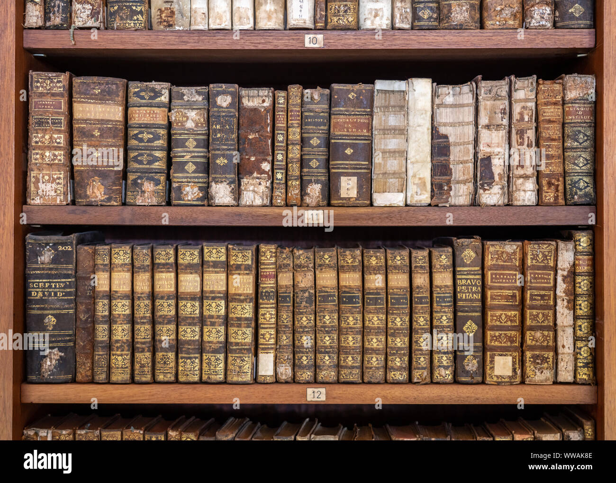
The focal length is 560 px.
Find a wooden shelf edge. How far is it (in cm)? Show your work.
Location: (301, 391)
Opposite edges: (21, 391), (594, 391)
Size in pixels = 594 - 21 = 573 px
Actual size ≈ 88.6 cm
Depth = focal length · actual size / size in pixels = 560 · 88.6 / 573 = 86.6 cm
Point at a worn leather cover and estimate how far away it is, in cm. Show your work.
Location: (502, 312)
Opposite edges: (502, 241), (502, 383)
Size in pixels = 383 - 241 = 142 px
Actual size ≈ 22.0 cm
Depth = focal length · actual size / size in pixels = 560 · 22.0 / 142 = 86.8 cm
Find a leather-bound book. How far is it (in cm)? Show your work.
Location: (584, 306)
Opposite edges: (583, 232), (584, 383)
Size in pixels = √((584 - 583)² + (383 - 232)²) = 151 px
Actual size ≈ 23.6 cm
Depth = focal length · actual size / size in pixels = 560 · 23.6 / 151 = 87.5 cm
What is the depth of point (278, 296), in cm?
88.1
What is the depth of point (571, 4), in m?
0.859
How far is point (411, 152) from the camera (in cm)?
87.4
